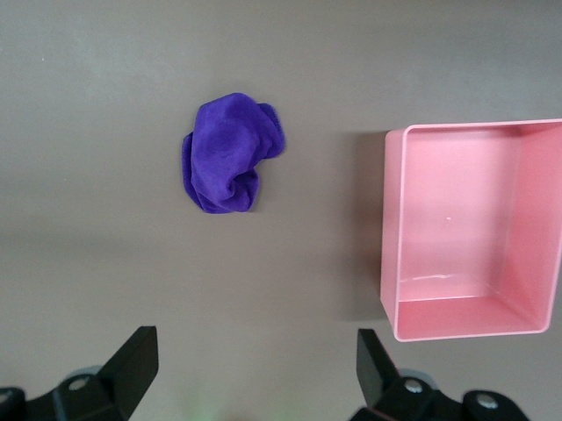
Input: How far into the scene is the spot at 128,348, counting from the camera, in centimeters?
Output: 12.7 centimeters
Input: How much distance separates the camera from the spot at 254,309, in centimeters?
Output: 60.3 centimeters
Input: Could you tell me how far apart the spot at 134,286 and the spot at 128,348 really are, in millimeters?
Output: 504 millimeters
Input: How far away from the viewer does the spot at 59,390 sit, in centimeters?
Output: 10.3 centimeters
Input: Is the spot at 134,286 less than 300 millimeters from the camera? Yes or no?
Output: no
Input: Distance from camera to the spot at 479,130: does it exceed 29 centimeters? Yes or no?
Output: yes
